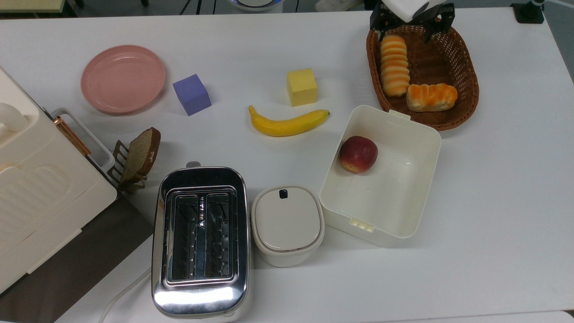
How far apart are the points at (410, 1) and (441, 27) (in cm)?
18.5
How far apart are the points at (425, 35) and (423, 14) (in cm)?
13.3
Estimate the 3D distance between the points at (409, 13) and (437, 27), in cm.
18.4
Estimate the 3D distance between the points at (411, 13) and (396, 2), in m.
0.030
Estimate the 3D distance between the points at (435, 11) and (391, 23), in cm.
9.1
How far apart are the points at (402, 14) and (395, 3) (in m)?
0.021
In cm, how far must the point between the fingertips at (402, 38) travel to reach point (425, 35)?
4.5
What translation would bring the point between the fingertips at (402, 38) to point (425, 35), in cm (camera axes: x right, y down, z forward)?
4.3, -0.4, -1.2
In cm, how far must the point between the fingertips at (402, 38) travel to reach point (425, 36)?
4.6
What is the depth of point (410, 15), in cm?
62.8
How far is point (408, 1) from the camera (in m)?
0.625
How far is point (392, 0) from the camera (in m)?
0.633
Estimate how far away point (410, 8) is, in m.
0.625
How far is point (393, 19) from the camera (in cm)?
77.1
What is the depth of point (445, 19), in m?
0.741
